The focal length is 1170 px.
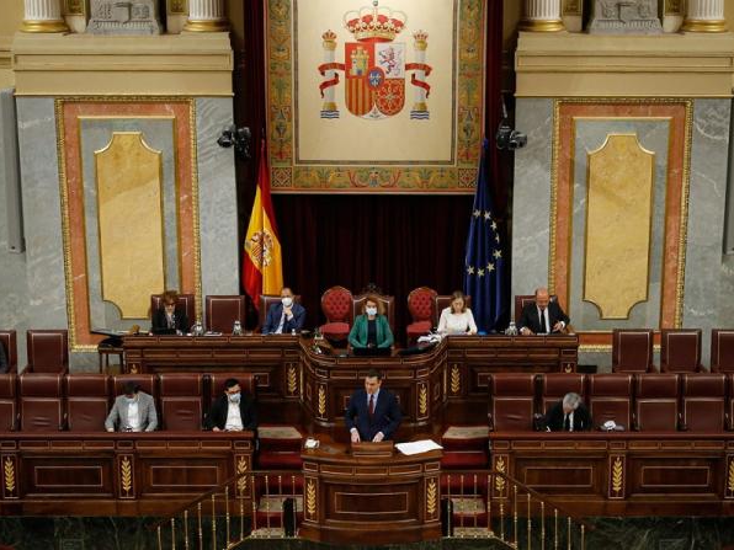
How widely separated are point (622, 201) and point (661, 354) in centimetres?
170

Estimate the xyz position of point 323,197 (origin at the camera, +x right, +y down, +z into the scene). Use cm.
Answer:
(-48, -86, 1290)

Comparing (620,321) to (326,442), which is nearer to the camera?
(326,442)

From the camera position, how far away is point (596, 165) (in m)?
12.0

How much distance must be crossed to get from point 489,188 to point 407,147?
1024mm

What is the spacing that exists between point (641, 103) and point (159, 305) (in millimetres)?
5295

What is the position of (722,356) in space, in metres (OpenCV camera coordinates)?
(3.47, 0.79, 11.38)

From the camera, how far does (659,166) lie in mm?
12034

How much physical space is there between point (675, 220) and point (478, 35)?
284cm

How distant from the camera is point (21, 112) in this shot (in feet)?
39.1

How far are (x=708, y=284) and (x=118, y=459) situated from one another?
6.34 meters

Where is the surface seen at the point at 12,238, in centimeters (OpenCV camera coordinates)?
(-369, -39, 1222)

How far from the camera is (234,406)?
32.4 ft

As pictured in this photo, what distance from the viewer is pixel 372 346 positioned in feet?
34.4

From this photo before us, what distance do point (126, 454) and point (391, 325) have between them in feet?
10.8

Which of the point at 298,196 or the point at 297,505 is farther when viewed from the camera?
the point at 298,196

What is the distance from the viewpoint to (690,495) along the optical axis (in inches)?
377

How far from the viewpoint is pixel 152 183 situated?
1213cm

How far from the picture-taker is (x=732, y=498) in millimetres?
9566

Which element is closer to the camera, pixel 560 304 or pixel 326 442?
pixel 326 442

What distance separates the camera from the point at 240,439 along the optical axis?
9471 millimetres
